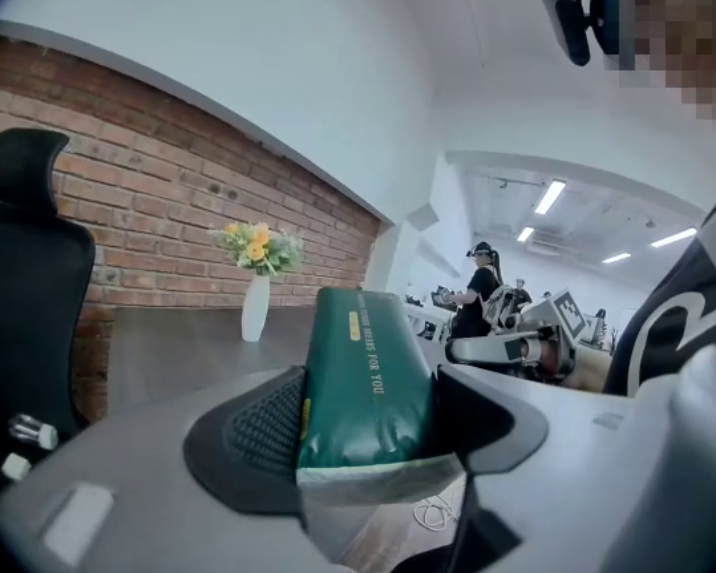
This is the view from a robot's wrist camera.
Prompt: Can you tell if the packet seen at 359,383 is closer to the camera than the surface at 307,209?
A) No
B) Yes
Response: B

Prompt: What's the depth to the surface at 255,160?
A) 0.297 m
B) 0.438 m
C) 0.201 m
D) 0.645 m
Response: D

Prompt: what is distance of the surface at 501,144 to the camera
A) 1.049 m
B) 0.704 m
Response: A

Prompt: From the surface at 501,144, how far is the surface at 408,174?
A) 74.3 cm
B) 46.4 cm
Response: A

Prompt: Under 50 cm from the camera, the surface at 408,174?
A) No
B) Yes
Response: A

